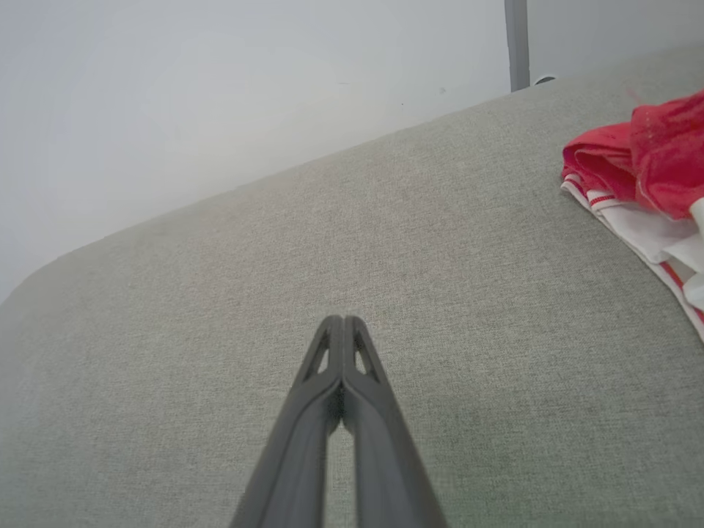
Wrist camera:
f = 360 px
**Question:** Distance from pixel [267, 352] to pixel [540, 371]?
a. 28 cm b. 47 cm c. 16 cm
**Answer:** c. 16 cm

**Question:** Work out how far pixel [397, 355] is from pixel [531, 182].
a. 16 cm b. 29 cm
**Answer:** a. 16 cm

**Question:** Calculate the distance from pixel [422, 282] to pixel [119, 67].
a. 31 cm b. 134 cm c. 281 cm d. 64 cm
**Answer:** d. 64 cm

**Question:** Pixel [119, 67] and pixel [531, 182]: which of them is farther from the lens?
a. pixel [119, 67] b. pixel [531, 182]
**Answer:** a. pixel [119, 67]

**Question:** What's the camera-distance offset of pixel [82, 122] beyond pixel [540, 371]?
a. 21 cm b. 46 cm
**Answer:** b. 46 cm

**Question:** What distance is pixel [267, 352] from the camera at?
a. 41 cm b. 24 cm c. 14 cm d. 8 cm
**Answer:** b. 24 cm

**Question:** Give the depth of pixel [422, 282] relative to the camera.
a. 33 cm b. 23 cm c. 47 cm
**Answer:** b. 23 cm

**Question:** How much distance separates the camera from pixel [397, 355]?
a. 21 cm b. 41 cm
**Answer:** a. 21 cm

